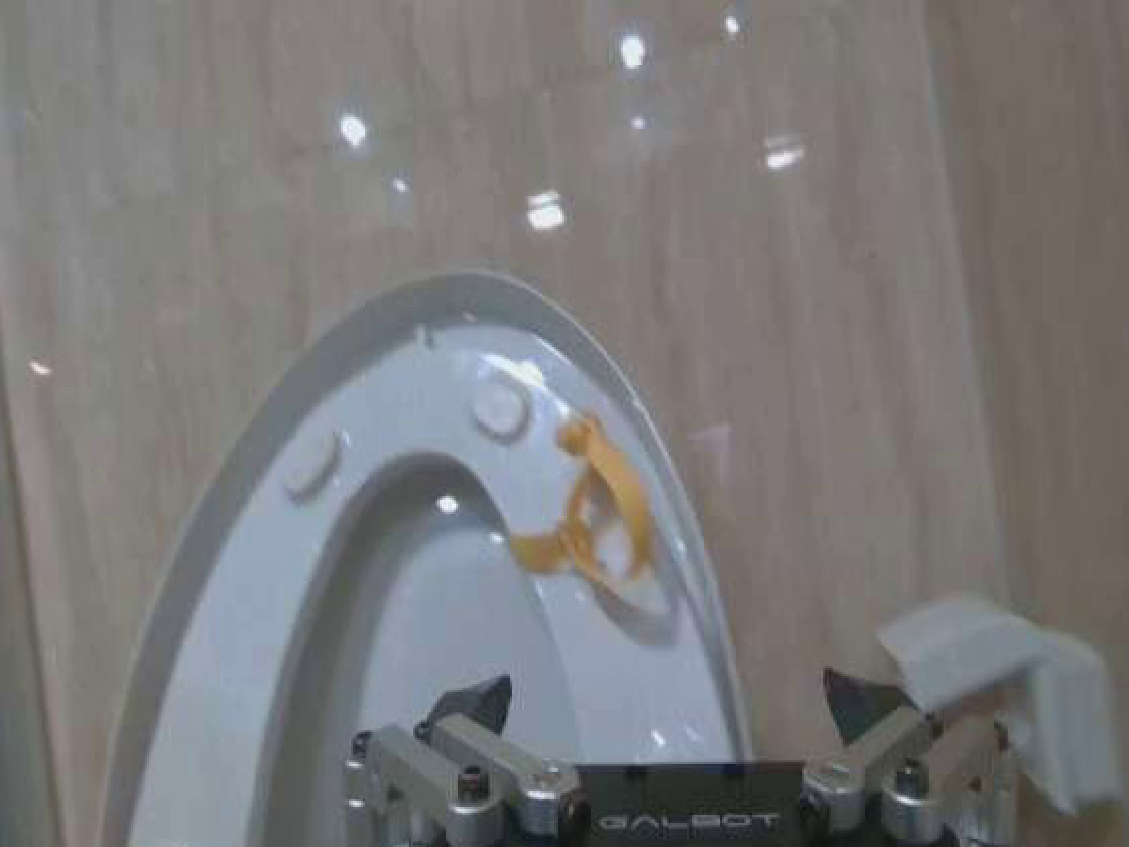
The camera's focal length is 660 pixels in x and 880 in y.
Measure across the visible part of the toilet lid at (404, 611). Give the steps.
True size: about 35.7 cm
Edge pixels: (113, 767), (673, 468)
Apparent size = sqrt((673 - 113)^2 + (767 - 468)^2) = 635 px
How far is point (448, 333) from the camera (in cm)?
45.9
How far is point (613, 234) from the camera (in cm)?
68.7
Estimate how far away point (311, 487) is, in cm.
41.7
